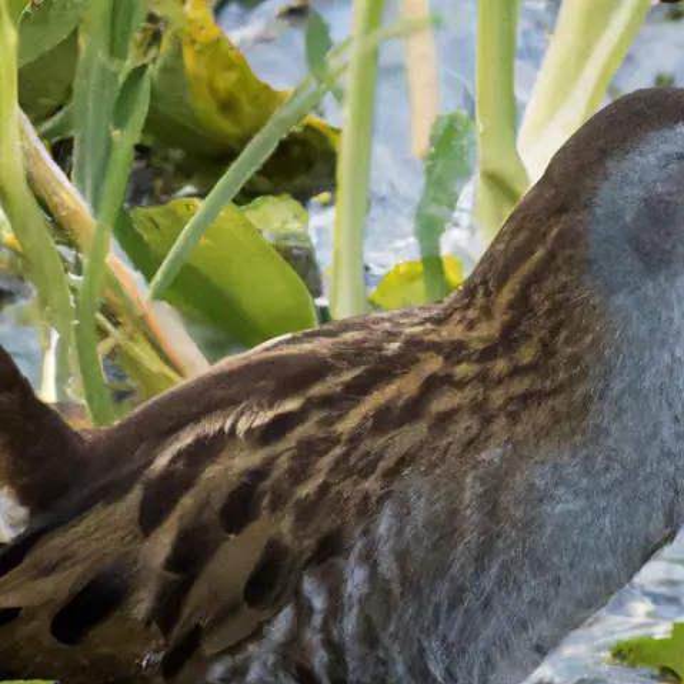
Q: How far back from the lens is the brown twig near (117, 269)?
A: Approx. 16.0 inches
